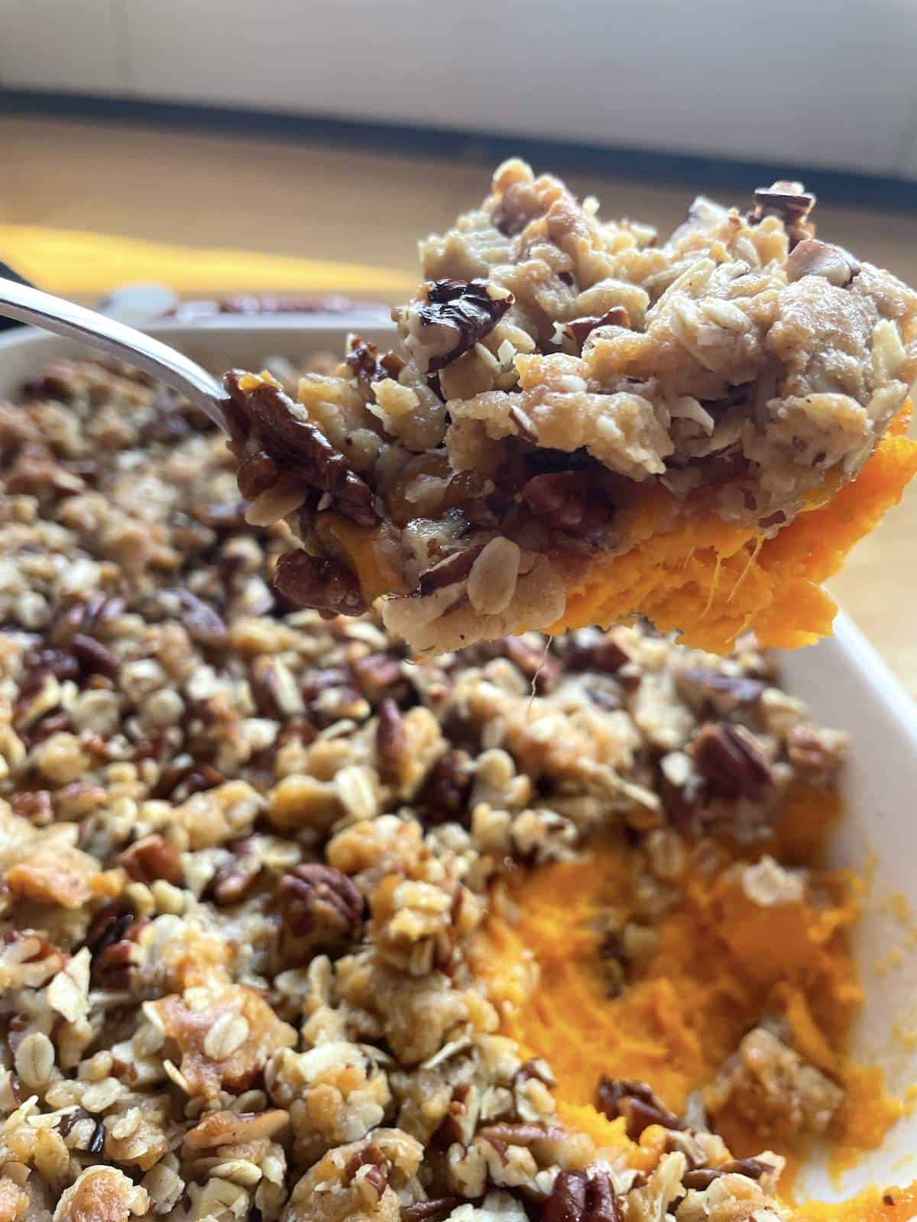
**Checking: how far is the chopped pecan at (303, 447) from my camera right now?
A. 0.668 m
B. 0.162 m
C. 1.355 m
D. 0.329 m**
B.

